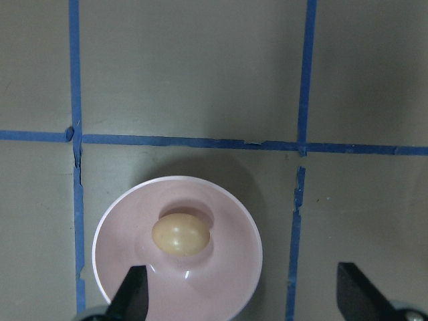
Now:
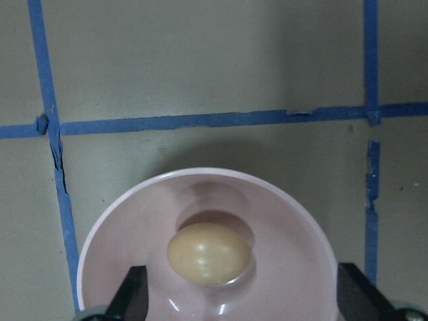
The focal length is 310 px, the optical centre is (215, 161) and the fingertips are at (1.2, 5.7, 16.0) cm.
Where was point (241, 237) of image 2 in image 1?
[204, 225]
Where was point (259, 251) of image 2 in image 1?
[216, 236]
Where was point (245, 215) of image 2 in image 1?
[209, 210]
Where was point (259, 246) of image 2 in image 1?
[216, 233]
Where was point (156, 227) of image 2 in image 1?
[145, 214]
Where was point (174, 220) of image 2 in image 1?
[159, 210]
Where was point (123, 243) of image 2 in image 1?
[122, 223]
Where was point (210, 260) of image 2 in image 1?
[182, 239]
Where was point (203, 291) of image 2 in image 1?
[175, 260]
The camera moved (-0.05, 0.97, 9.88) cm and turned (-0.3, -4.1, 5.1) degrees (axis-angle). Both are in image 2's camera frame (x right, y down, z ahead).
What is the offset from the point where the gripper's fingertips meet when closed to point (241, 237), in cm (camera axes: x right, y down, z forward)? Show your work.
In image 1: (204, 225)
Lens distortion: small
Without the rotation = (204, 225) rotated by (0.3, 4.1, -5.1) degrees = (232, 223)
Disparity in y = 223 - 237 = -14 px
Pixels from centre = 223 - 161 = 62 px
Depth = (focal length * move down - pixels from centre * move ahead) / disparity = (310 * 0.97 - 62 * 9.88) / (-14) = (300.7 - 612.56) / (-14) = -311.86 / (-14) = 22.3 cm
Right of the camera = (x - centre x) * depth / focal length = (241 - 215) * 22.3 / 310 = 1.9 cm
Down from the camera = (y - centre y) * depth / focal length = (237 - 161) * 22.3 / 310 = 5.5 cm
Offset = (right, down, depth) - fingertips = (1.9, 5.5, 22.3) - (1.2, 5.7, 16.0) = (0.7, -0.2, 6.3) cm
Would the fingertips close on that exact spot? no
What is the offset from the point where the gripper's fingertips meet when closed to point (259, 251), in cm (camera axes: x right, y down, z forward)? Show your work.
In image 1: (216, 236)
Lens distortion: small
Without the rotation = (216, 236) rotated by (0.3, 4.1, -5.1) degrees = (245, 233)
Disparity in y = 233 - 251 = -18 px
Pixels from centre = 233 - 161 = 72 px
Depth = (focal length * move down - pixels from centre * move ahead) / disparity = (310 * 0.97 - 72 * 9.88) / (-18) = (300.7 - 711.36) / (-18) = -410.66 / (-18) = 22.8 cm
Right of the camera = (x - centre x) * depth / focal length = (259 - 215) * 22.8 / 310 = 3.2 cm
Down from the camera = (y - centre y) * depth / focal length = (251 - 161) * 22.8 / 310 = 6.6 cm
Offset = (right, down, depth) - fingertips = (3.2, 6.6, 22.8) - (1.2, 5.7, 16.0) = (2.0, 0.9, 6.8) cm
Would the fingertips close on that exact spot? no
